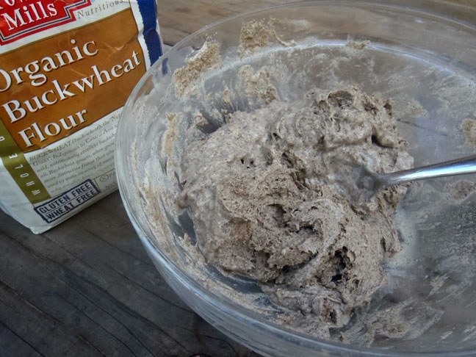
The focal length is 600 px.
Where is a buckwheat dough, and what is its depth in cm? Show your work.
Pixel: (300, 201)
Opposite edges: (289, 104), (314, 333)
Size in pixels = √((314 − 289)² + (333 − 104)²) = 230 px
True size ≈ 14.1 cm
Distance = focal length × true size / size in pixels = 600 × 14.1 / 230 = 36.8 cm
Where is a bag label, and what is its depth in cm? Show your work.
Pixel: (67, 201)
Opposite edges: (40, 215), (95, 186)
Size in pixels = √((95 − 40)² + (215 − 186)²) = 62 px
True size ≈ 4.3 cm
Distance = focal length × true size / size in pixels = 600 × 4.3 / 62 = 41.6 cm
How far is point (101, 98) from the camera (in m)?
0.394
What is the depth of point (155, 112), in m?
0.394
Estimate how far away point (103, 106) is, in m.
0.398
